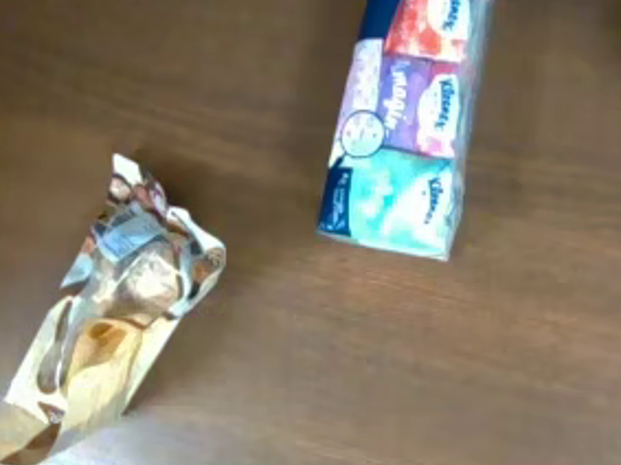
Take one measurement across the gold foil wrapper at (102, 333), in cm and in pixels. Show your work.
Real size: about 18.2 cm
Opposite edges: (32, 463), (172, 207)
Size in the image = sqrt((172 - 32)^2 + (463 - 207)^2) = 292 px
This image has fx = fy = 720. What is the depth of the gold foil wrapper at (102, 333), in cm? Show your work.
Distance from the camera = focal length * real size / size in the image = 720 * 18.2 / 292 = 44.9 cm
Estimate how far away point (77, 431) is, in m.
0.43
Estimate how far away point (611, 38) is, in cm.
42.7
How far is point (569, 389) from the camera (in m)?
0.41
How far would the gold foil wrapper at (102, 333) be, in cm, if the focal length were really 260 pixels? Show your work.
Distance from the camera = focal length * real size / size in the image = 260 * 18.2 / 292 = 16.2 cm
